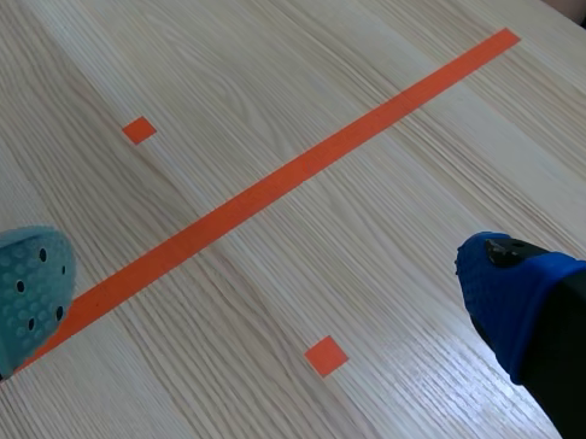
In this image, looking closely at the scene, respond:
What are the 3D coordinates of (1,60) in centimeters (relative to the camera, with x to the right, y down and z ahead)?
(-23.7, -12.9, 39.3)

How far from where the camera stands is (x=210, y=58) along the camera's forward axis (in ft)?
1.32

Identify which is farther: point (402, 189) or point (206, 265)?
point (402, 189)

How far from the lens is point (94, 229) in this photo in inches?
12.58

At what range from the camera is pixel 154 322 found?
0.952 ft

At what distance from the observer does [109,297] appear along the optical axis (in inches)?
11.70

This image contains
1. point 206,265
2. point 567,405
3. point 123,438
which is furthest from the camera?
point 206,265

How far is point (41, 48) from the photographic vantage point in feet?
1.31

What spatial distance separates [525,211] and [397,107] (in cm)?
12.8

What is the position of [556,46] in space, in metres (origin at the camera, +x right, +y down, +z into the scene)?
(0.242, -0.159, 0.425)

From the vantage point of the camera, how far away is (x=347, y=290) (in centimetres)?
30.5

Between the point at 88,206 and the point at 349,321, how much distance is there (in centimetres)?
19.3

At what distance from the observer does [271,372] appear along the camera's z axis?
278mm

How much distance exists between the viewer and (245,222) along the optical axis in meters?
0.33

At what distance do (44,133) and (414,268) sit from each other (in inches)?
11.32

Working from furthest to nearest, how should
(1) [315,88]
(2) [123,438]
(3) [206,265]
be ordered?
(1) [315,88] > (3) [206,265] > (2) [123,438]

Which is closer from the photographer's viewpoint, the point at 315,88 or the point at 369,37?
the point at 315,88

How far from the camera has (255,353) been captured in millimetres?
283

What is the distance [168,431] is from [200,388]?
2.8 centimetres

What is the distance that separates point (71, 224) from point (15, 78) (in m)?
0.15

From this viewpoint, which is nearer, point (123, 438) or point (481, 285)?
point (481, 285)

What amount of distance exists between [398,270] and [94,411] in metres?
0.20

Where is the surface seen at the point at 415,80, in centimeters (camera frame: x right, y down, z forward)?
(10.4, -11.7, 39.8)
